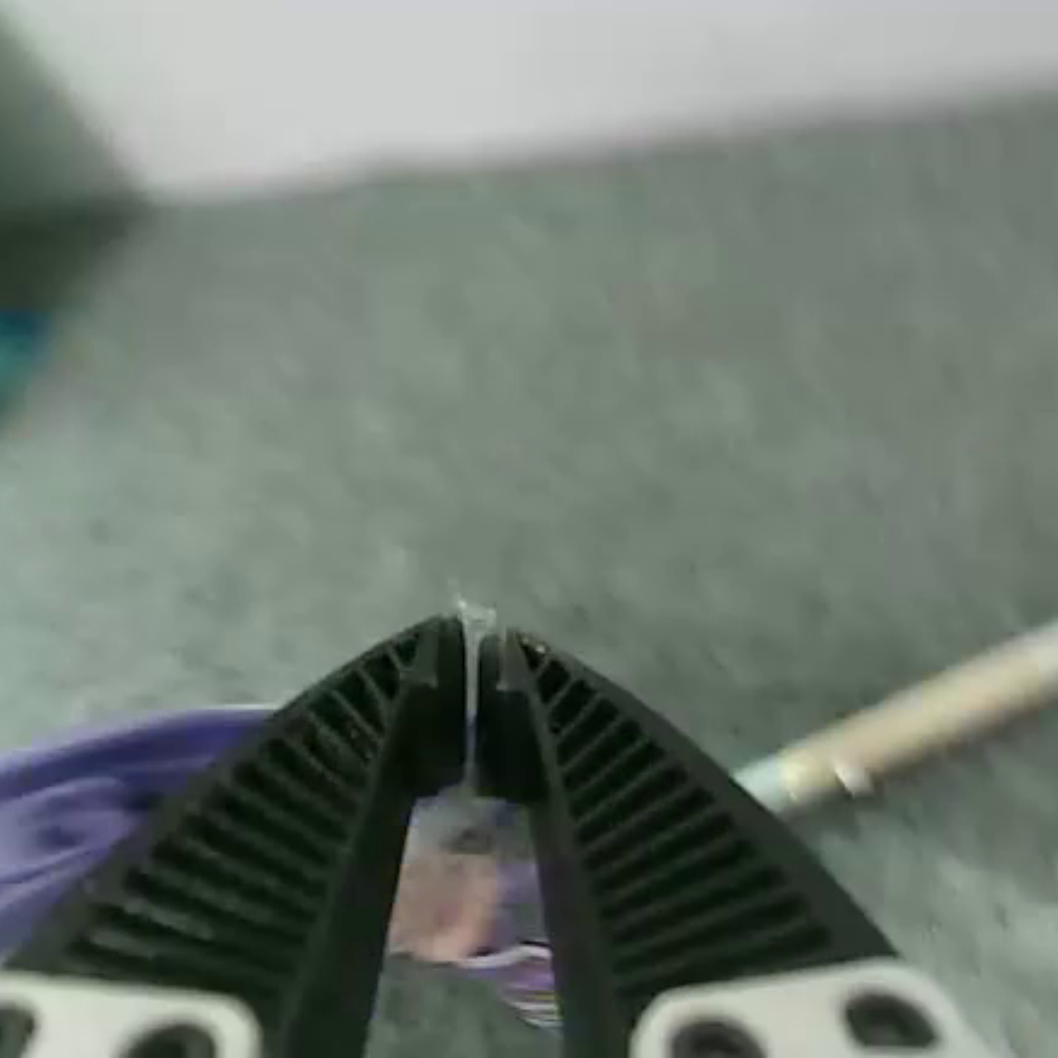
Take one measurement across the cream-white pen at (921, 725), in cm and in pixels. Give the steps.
Actual span ≈ 1.5 cm
Endpoints: (905, 692), (932, 748)
Span in pixels = √((932 − 905)² + (748 − 692)²) = 62 px
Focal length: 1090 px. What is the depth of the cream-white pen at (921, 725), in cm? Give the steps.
Distance from the camera = focal length × actual span ÷ span in pixels = 1090 × 1.5 ÷ 62 = 26.4 cm
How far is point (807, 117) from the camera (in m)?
0.41
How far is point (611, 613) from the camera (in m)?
0.32
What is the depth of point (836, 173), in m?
0.39
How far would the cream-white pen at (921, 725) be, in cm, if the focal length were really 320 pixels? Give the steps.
Distance from the camera = focal length × actual span ÷ span in pixels = 320 × 1.5 ÷ 62 = 7.7 cm
